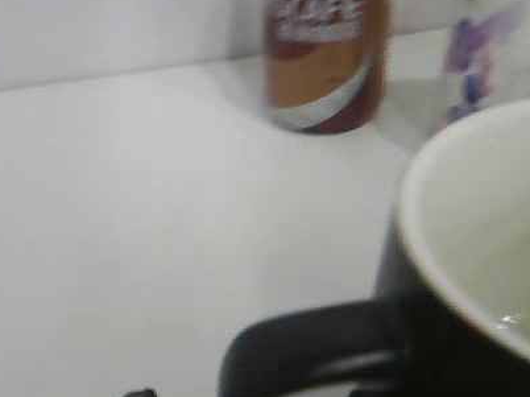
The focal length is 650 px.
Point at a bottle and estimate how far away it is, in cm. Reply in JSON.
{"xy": [324, 15], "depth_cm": 26.0}
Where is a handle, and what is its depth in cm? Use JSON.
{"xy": [281, 358], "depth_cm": 10.4}
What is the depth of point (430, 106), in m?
0.310
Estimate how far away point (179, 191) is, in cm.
26.9
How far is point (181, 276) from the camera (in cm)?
22.7
